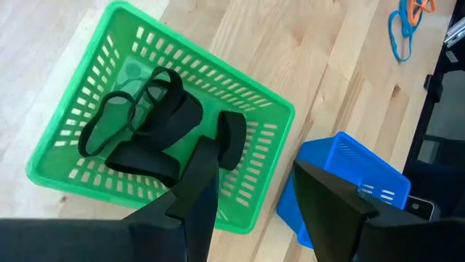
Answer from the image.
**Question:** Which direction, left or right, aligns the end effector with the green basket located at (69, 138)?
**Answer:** left

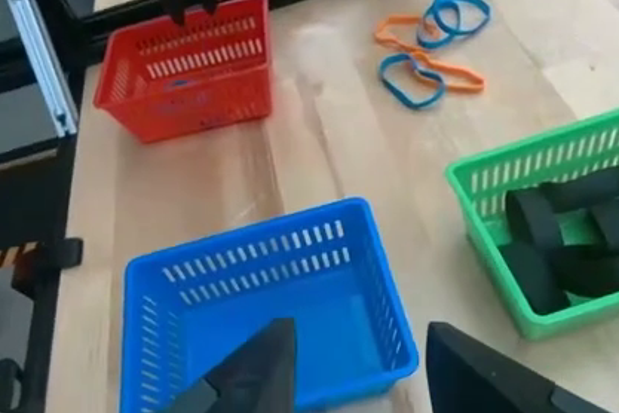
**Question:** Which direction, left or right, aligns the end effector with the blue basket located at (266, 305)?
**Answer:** left

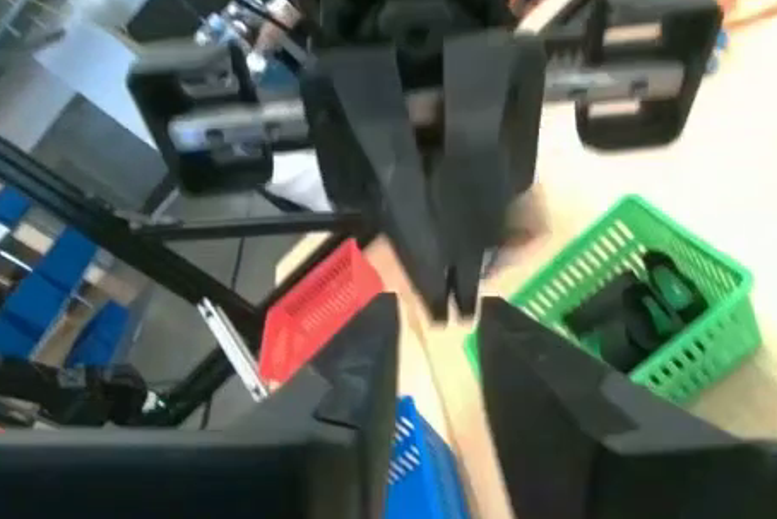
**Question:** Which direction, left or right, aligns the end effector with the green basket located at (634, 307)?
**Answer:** right

